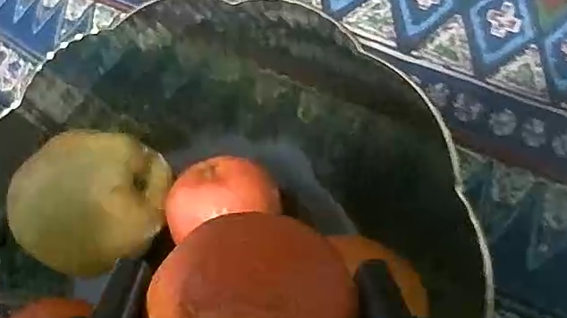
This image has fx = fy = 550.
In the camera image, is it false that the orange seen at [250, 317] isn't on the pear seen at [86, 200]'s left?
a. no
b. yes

a

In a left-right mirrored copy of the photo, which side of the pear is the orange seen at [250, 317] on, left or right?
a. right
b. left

b

